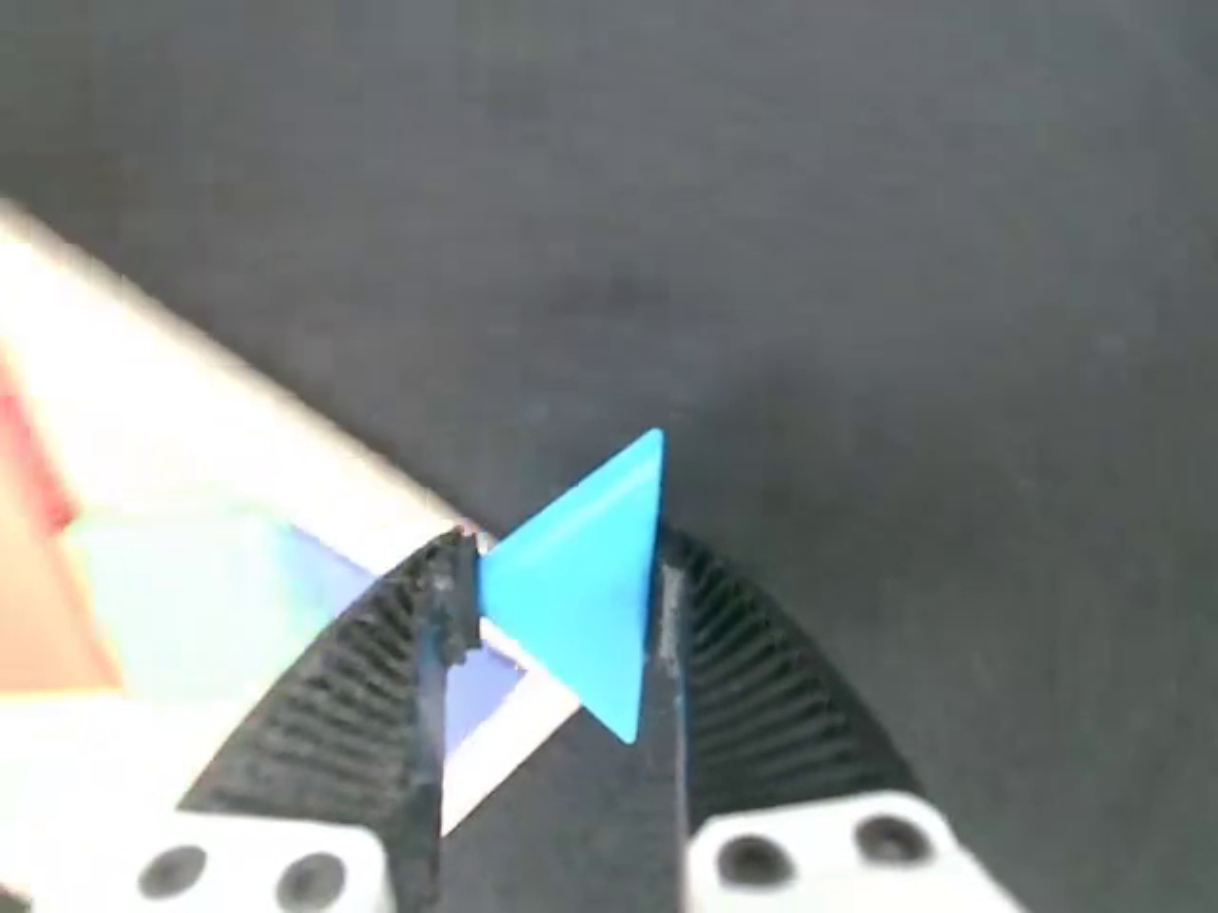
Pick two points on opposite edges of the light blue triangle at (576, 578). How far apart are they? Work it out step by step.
Actual size ≈ 2.5 cm
Edges: (479, 569), (650, 586)
Size in the image = √((650 − 479)² + (586 − 569)²) = 172 px
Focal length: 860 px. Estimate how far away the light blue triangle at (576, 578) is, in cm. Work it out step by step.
Depth = focal length × actual size ÷ size in the image = 860 × 2.5 ÷ 172 = 12.5 cm
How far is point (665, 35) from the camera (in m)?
0.118
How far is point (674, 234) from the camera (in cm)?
12.8
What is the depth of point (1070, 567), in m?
0.150
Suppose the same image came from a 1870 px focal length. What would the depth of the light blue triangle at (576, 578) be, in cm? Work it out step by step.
Depth = focal length × actual size ÷ size in the image = 1870 × 2.5 ÷ 172 = 27.2 cm
